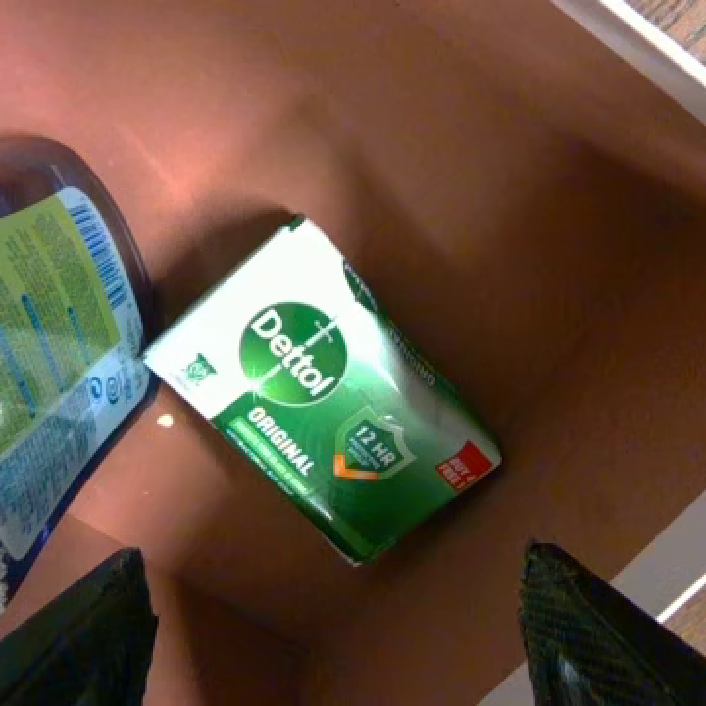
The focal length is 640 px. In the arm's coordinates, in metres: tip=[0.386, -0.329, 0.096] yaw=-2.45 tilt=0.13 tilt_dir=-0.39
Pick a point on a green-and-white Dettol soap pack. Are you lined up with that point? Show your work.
Green-and-white Dettol soap pack: pixel (287, 355)
Spot straight below the gripper: (358, 388)
Error right in the image ≈ -0.019 m
Error up in the image ≈ 0.008 m
Image right, in the arm's axes = (cos(yaw), sin(yaw)) = (cos(-2.45), sin(-2.45)) = (-0.770, -0.638)
Image up, in the arm's axes = (-sin(yaw), cos(yaw)) = (0.638, -0.770)
Move = error right × image right + error up × image up = -0.019 × (-0.770, -0.638) + 0.008 × (0.638, -0.770) = (0.020, 0.006) m
New position = tip + move = (0.386, -0.329) + (0.020, 0.006) = (0.406, -0.323) m
Distance to move = √(0.020² + 0.006²) = 0.021 m
Lined up (within 0.02 m)? 0.021 ≥ 0.02, so no
